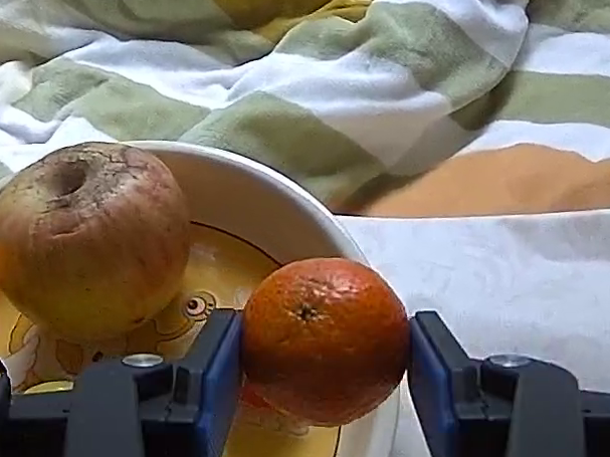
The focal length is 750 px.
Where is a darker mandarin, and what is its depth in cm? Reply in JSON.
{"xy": [326, 343], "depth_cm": 12.1}
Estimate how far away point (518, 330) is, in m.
0.26
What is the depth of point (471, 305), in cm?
26.8
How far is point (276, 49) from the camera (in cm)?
58.9
